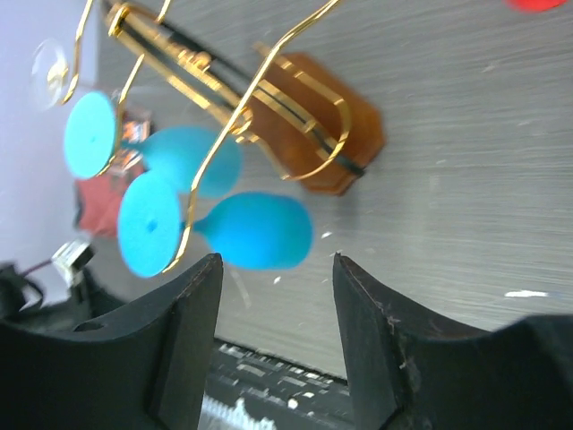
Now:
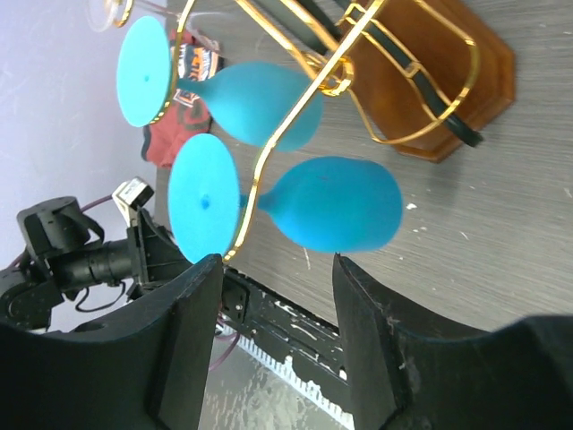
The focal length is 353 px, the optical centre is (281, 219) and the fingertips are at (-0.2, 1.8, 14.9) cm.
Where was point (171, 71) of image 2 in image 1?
[116, 131]
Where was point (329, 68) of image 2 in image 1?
[236, 114]
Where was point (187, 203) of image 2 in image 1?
[136, 229]
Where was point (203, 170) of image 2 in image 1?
[149, 201]
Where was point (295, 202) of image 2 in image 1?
[225, 225]
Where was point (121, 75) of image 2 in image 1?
[68, 139]
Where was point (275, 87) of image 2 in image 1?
[199, 141]
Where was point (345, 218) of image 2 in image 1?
[267, 236]
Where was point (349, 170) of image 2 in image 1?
[266, 200]
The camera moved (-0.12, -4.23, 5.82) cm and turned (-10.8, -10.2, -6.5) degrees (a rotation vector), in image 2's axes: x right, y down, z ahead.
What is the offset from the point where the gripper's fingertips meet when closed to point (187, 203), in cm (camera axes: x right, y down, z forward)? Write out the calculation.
Match in image 1: (136, 229)
Lens distortion: small
With the camera's turn undone = (136, 229) rotated by (10.8, 10.2, 6.5) degrees = (207, 151)
Disparity in y = 151 − 203 = -52 px
Pixels from centre = 151 − 219 = -68 px
Depth = (focal length × move down − pixels from centre × move ahead) ÷ disparity = (353 × (-4.23) − (-68) × 5.82) ÷ (-52) = (-1493.19 − (-395.76)) ÷ (-52) = -1097.43 ÷ (-52) = 21.1 cm
Right of the camera = (x − centre x) × depth ÷ focal length = (187 − 281) × 21.1 ÷ 353 = -5.6 cm
Down from the camera = (y − centre y) × depth ÷ focal length = (203 − 219) × 21.1 ÷ 353 = -1.0 cm
Offset = (right, down, depth) − fingertips = (-5.6, -1.0, 21.1) − (-0.2, 1.8, 14.9) = (-5.4, -2.8, 6.2) cm
Between the fingers? no
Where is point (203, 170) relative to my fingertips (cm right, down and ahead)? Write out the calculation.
Match in image 1: (149, 201)
Lens distortion: small
With the camera's turn undone = (149, 201) rotated by (10.8, 10.2, 6.5) degrees = (221, 124)
Disparity in y = 124 − 170 = -46 px
Pixels from centre = 124 − 219 = -95 px
Depth = (focal length × move down − pixels from centre × move ahead) ÷ disparity = (353 × (-4.23) − (-95) × 5.82) ÷ (-46) = (-1493.19 − (-552.9)) ÷ (-46) = -940.29 ÷ (-46) = 20.4 cm
Right of the camera = (x − centre x) × depth ÷ focal length = (203 − 281) × 20.4 ÷ 353 = -4.5 cm
Down from the camera = (y − centre y) × depth ÷ focal length = (170 − 219) × 20.4 ÷ 353 = -2.8 cm
Offset = (right, down, depth) − fingertips = (-4.5, -2.8, 20.4) − (-0.2, 1.8, 14.9) = (-4.3, -4.6, 5.5) cm
Between the fingers? no
